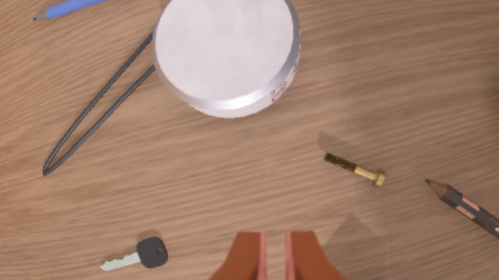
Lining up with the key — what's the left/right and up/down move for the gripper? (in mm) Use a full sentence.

In its own frame, the gripper should go toward the key by 85 mm left and 59 mm down.

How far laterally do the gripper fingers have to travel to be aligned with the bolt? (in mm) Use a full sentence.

For the fingers to line up with the bolt, the hand should shift 48 mm right.

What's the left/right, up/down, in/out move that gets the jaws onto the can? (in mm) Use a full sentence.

Relative to the jaws and in their own frame, the can is 26 mm left, 70 mm up and 91 mm forward.

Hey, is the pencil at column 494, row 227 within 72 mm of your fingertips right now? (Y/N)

N.

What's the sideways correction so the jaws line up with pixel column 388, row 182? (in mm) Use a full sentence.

In the left-right direction, pixel column 388, row 182 is displaced from the claw by 70 mm right.

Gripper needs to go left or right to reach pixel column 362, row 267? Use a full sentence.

To reach pixel column 362, row 267, the hand has to go right.

